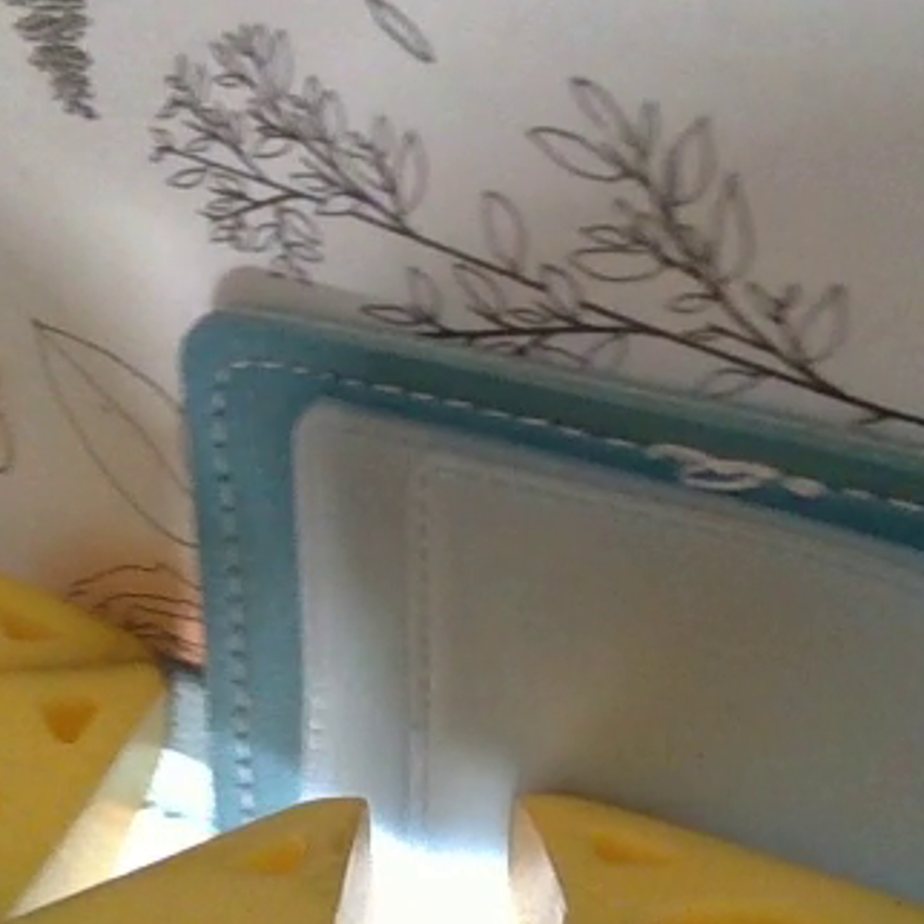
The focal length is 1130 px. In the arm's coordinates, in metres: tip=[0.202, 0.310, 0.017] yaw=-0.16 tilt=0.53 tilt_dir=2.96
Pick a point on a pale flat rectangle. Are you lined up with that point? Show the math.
Pale flat rectangle: at (747, 693)
Going straight down, the gripper lands at: (472, 818)
Gap right in the picture ≈ 0.021 m
Gap up in the picture ≈ 0.021 m
Picture right, in the arm's axes = (cos(yaw), sin(yaw)) = (cos(-0.16), sin(-0.16)) = (0.987, -0.159)
Picture up, in the arm's axes = (-sin(yaw), cos(yaw)) = (0.159, 0.987)
Move = gap right × picture right + gap up × picture up = 0.021 × (0.987, -0.159) + 0.021 × (0.159, 0.987) = (0.024, 0.017) m
New position = tip + move = (0.202, 0.310) + (0.024, 0.017) = (0.226, 0.327) m
Length of the move = √(0.024² + 0.017²) = 0.029 m
Lined up (within 0.02 m)? 0.029 ≥ 0.02, so no
